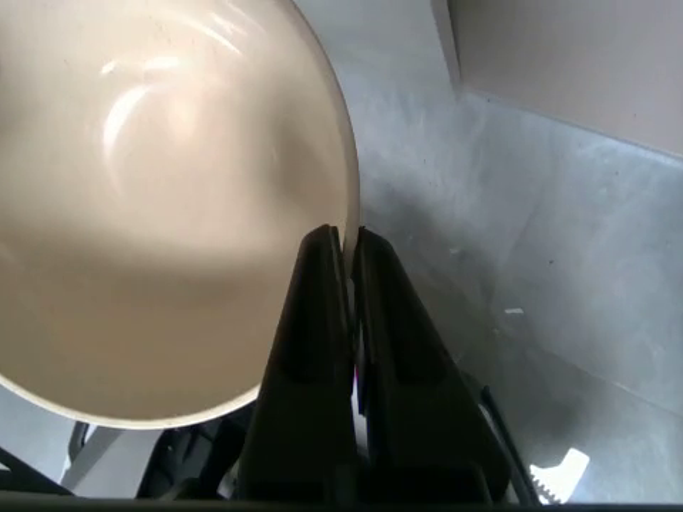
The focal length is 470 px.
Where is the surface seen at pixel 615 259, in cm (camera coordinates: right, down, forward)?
(32.7, 0.4, 57.6)

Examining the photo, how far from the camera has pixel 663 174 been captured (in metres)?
0.539

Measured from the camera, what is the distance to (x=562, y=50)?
0.436 m

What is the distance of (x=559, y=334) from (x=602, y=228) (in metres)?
0.143

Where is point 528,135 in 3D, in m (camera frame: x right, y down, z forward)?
(0.231, -0.150, 0.589)

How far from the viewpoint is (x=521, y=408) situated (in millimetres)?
641

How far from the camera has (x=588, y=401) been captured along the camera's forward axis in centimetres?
61.2

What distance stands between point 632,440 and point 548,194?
1.070 feet

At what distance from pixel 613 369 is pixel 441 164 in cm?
33.5

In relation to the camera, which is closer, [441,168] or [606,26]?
[606,26]

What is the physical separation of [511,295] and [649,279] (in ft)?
0.500

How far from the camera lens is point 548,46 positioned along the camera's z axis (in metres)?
0.444

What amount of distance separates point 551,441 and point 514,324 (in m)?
0.164

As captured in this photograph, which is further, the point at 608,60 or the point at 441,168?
the point at 441,168

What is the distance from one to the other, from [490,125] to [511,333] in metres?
0.273

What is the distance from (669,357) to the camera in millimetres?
573

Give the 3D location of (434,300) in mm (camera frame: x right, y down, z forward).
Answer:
(129, 62, 658)

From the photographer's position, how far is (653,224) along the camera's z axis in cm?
55.0

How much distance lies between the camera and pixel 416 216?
648 millimetres

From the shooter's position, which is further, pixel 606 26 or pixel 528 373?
pixel 528 373

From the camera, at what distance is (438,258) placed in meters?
0.647
